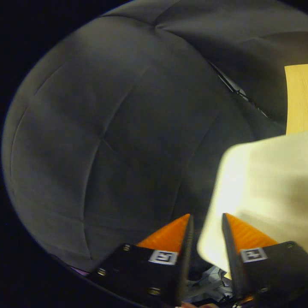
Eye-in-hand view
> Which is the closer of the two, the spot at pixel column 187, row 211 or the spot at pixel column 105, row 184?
The spot at pixel column 105, row 184, it seems.
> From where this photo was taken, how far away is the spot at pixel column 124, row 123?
The camera is 17.7 in from the spot at pixel column 124, row 123.
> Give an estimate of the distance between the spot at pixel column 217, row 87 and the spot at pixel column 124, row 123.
Around 17.1 in, point to point.
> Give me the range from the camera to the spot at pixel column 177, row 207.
Estimated at 22.1 in.
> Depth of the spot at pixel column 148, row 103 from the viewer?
Roughly 18.1 in from the viewpoint.
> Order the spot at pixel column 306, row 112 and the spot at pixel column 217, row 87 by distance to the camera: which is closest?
I'd say the spot at pixel column 306, row 112.
